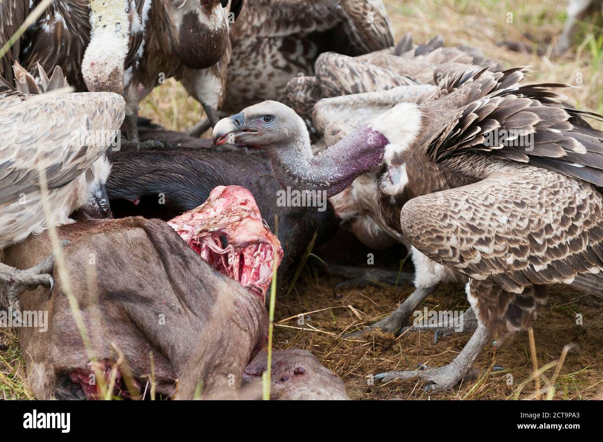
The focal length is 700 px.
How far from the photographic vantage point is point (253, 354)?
2916 millimetres

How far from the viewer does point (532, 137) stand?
11.5ft

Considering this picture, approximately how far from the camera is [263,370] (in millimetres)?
3045

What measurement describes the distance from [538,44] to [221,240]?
6.21 m

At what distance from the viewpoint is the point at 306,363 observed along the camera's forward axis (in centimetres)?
303

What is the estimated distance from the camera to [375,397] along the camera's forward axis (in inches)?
137

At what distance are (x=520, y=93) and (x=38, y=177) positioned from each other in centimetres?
254

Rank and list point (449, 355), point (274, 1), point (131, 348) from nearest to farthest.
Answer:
point (131, 348)
point (449, 355)
point (274, 1)

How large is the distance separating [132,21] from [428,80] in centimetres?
228

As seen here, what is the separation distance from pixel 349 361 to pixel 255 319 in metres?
1.08

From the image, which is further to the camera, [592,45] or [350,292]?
[592,45]

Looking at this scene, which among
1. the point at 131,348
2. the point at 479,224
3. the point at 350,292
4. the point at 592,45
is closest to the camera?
the point at 131,348

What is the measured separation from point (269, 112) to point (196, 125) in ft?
7.96

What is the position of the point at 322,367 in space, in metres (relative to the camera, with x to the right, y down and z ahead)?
(0.09, 0.64, 3.08)

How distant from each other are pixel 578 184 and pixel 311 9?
3051 millimetres

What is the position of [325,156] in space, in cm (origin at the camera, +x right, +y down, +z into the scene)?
(13, -35, 382)

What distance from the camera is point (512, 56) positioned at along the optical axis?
771 centimetres

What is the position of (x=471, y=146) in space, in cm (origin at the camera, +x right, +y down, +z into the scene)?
(86, -38, 355)

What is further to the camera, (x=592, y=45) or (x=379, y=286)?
(x=592, y=45)

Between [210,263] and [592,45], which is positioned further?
[592,45]

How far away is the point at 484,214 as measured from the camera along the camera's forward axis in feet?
10.6

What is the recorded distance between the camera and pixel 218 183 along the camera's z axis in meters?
4.05

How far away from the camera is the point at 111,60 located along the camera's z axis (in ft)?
11.8
